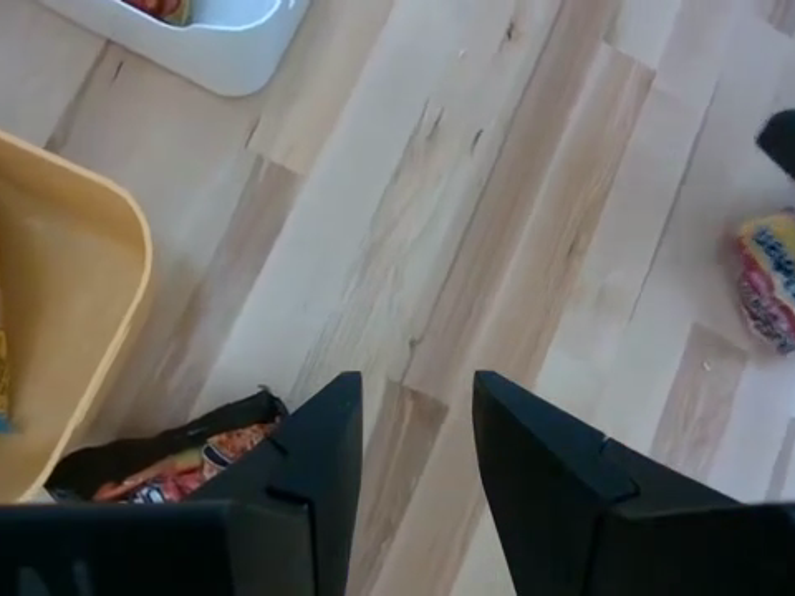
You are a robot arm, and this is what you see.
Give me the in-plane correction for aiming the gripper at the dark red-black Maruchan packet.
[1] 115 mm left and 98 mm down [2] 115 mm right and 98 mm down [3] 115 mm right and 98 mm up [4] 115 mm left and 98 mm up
[1] 115 mm left and 98 mm down
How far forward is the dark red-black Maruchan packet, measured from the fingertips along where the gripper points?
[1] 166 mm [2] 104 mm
[2] 104 mm
